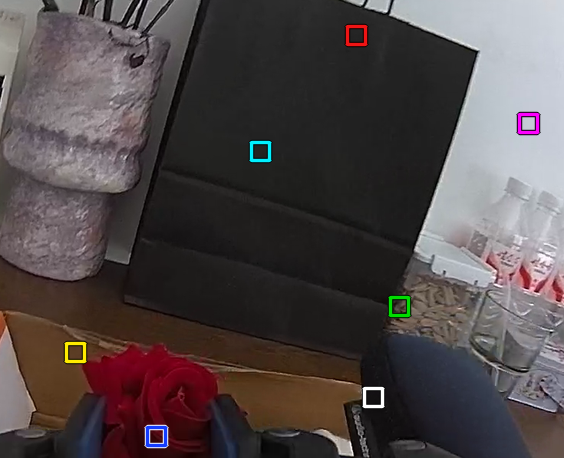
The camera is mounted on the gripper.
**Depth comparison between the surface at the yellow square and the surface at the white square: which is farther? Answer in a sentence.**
Between the surface at the white square and the surface at the yellow square, the one that lies farther from the camera is the surface at the yellow square.

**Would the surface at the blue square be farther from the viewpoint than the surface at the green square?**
No.

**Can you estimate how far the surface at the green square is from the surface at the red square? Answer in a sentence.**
Measured in 3D, the distance from the surface at the red square to the surface at the green square is 269 mm.

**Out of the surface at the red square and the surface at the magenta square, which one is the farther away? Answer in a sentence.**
Of the surface at the red square and the surface at the magenta square, the one farther from the camera is the surface at the magenta square.

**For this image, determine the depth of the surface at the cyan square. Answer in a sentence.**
The surface at the cyan square is at a depth of 508 mm.

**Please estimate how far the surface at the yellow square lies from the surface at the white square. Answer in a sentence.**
Measured in 3D, the distance from the surface at the yellow square to the surface at the white square is 182 mm.

